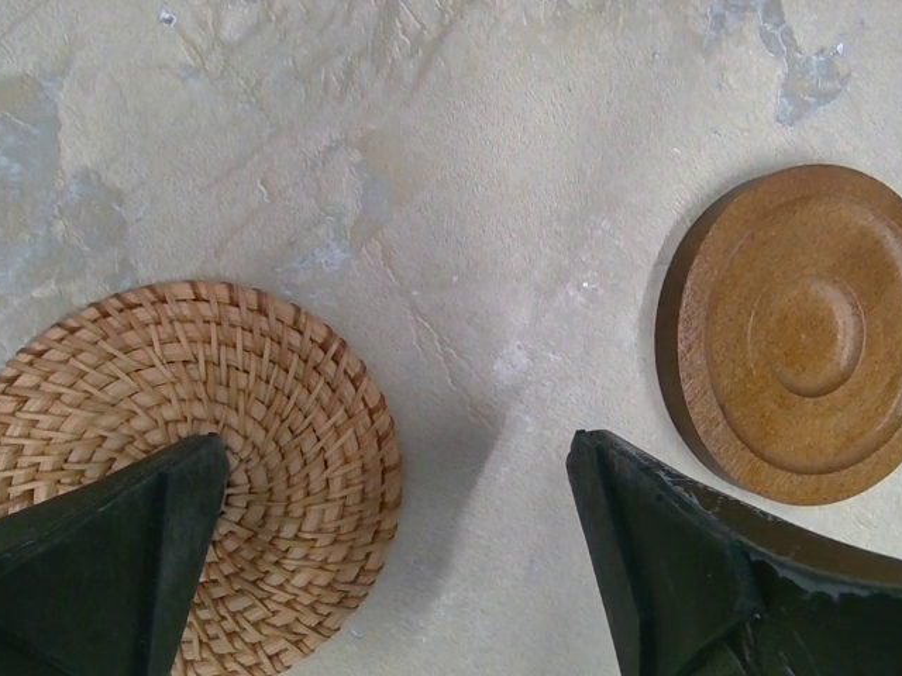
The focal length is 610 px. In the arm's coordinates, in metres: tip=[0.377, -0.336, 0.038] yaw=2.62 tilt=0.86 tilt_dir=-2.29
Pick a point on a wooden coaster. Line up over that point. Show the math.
Wooden coaster: pixel (802, 323)
Where the gripper would land: (388, 435)
Gap right in the picture ≈ 0.136 m
Gap up in the picture ≈ 0.033 m
Picture right, in the arm's axes = (cos(yaw), sin(yaw)) = (cos(2.62), sin(2.62)) = (-0.867, 0.498)
Picture up, in the arm's axes = (-sin(yaw), cos(yaw)) = (-0.498, -0.867)
Move = gap right · picture right + gap up · picture up = 0.136 · (-0.867, 0.498) + 0.033 · (-0.498, -0.867) = (-0.134, 0.039) m
Target = tip + move = (0.377, -0.336) + (-0.134, 0.039) = (0.243, -0.297) m
Distance to move = √((-0.134)² + 0.039²) = 0.140 m
Lined up already (within 0.02 m)? 0.140 ≥ 0.02, so no
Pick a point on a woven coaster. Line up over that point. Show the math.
Woven coaster: pixel (192, 358)
Where the gripper would land: (388, 435)
Gap right in the picture ≈ -0.051 m
Gap up in the picture ≈ 0.021 m
Picture right, in the arm's axes = (cos(yaw), sin(yaw)) = (cos(2.62), sin(2.62)) = (-0.867, 0.498)
Picture up, in the arm's axes = (-sin(yaw), cos(yaw)) = (-0.498, -0.867)
Move = gap right · picture right + gap up · picture up = -0.051 · (-0.867, 0.498) + 0.021 · (-0.498, -0.867) = (0.034, -0.044) m
Target = tip + move = (0.377, -0.336) + (0.034, -0.044) = (0.411, -0.380) m
Distance to move = √(0.034² + (-0.044)²) = 0.056 m
Lined up already (within 0.02 m)? 0.056 ≥ 0.02, so no
